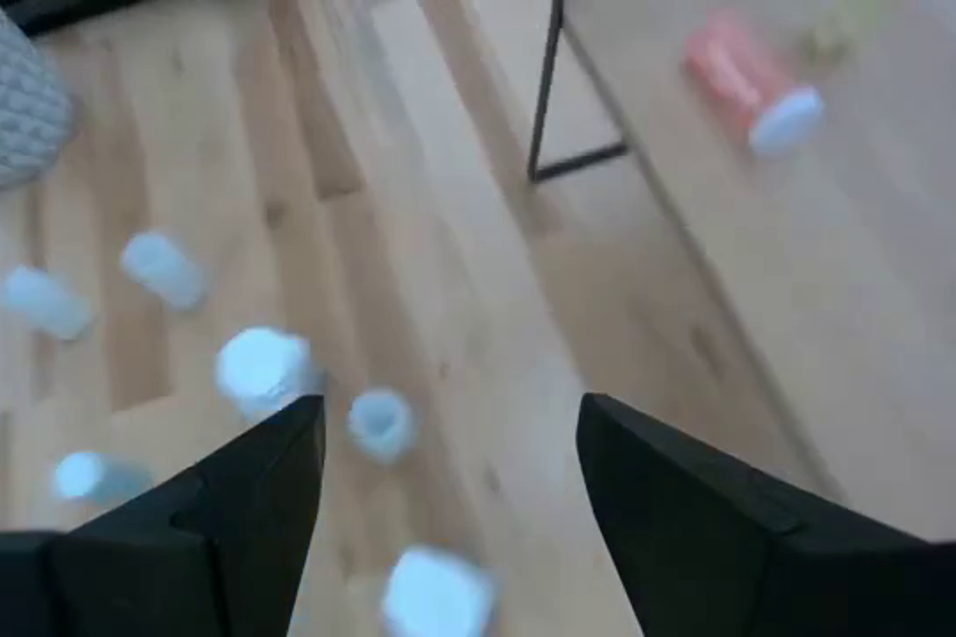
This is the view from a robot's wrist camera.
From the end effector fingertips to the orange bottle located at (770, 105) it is 9 inches.
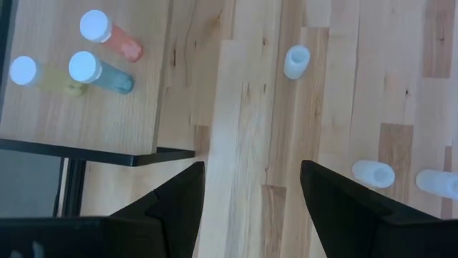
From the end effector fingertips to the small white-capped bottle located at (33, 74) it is 9 inches.
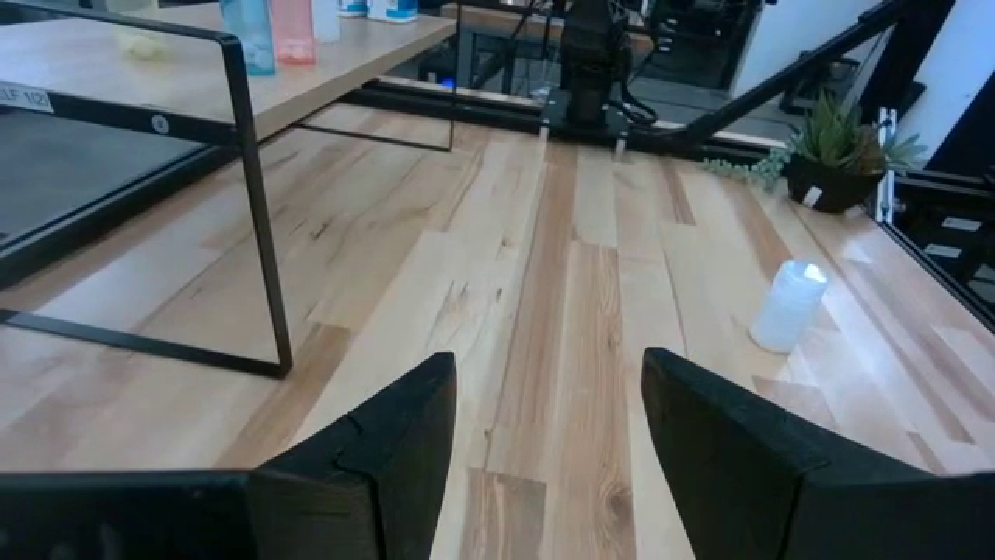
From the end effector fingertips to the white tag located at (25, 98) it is 10 inches.
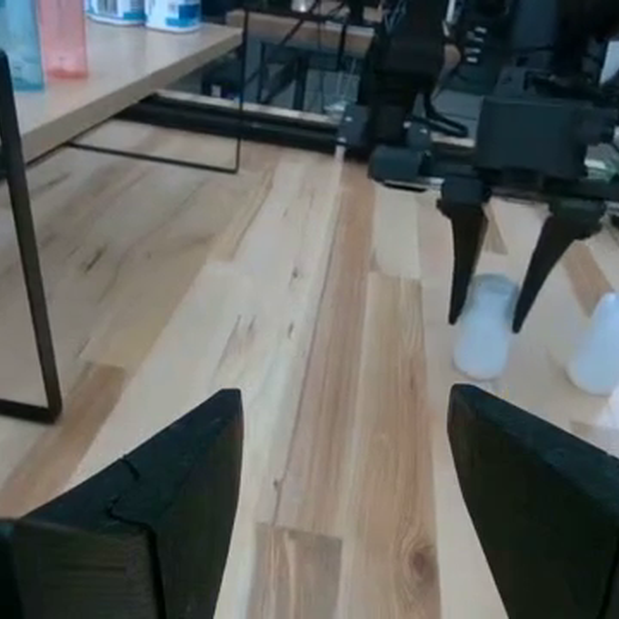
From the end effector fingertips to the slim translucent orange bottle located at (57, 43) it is 11 inches.
